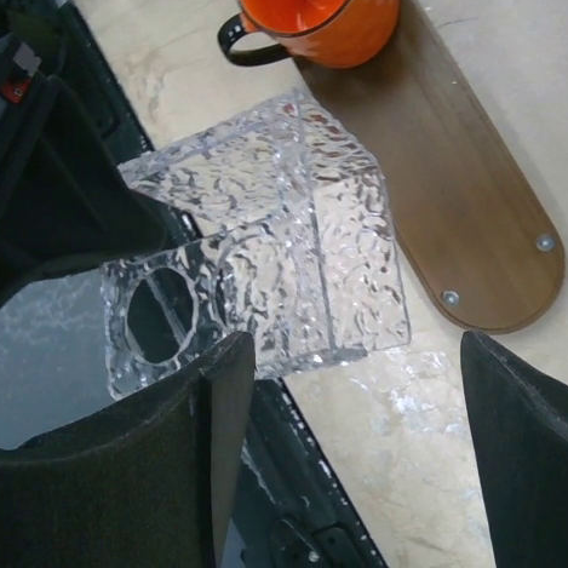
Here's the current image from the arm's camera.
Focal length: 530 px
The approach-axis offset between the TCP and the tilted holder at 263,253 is 1.7 in.
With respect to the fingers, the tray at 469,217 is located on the right.
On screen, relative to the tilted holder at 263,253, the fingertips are lower.
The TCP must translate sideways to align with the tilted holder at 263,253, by 1.3 in to the left.
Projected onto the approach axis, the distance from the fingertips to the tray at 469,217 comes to 7.5 in.
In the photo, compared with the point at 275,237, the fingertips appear lower.
